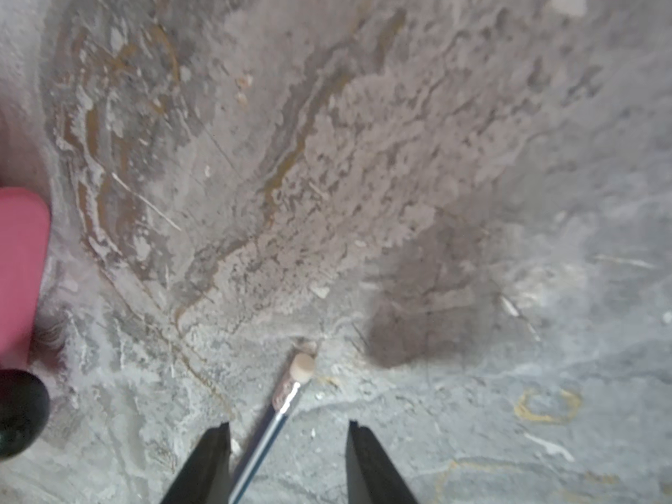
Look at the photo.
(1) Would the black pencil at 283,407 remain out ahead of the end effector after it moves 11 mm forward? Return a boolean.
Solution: true
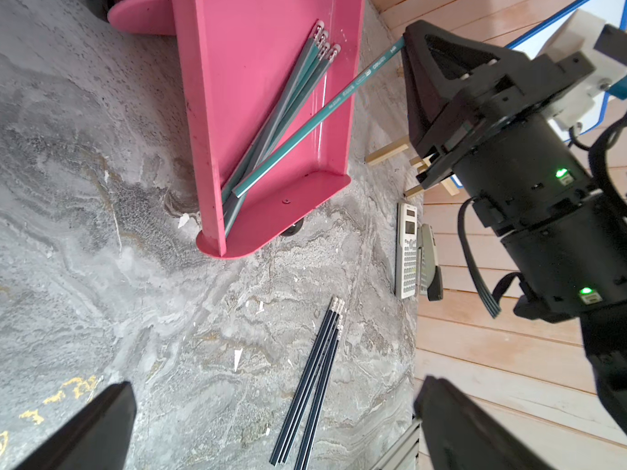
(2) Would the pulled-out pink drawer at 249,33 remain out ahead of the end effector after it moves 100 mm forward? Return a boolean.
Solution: true
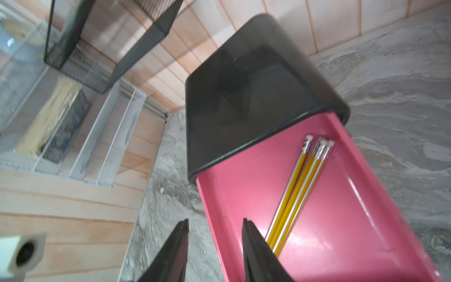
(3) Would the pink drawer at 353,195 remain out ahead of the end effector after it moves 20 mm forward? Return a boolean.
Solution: true
